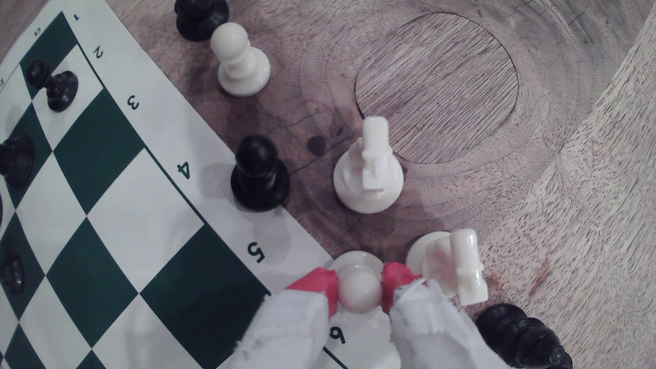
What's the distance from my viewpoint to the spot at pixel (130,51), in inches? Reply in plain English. From the lens, the spot at pixel (130,51) is about 5.6 in away.
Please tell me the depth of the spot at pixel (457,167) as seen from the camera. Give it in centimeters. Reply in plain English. The estimated depth of the spot at pixel (457,167) from the camera is 13.6 cm.
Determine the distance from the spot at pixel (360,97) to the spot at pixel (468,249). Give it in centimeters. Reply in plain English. Between the spot at pixel (360,97) and the spot at pixel (468,249), the distance is 6.7 cm.
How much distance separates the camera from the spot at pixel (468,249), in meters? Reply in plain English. The spot at pixel (468,249) is at a depth of 0.097 m.
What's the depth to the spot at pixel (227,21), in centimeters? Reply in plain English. Looking through the camera, the spot at pixel (227,21) is about 14.4 cm away.
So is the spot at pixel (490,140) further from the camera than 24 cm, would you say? No.
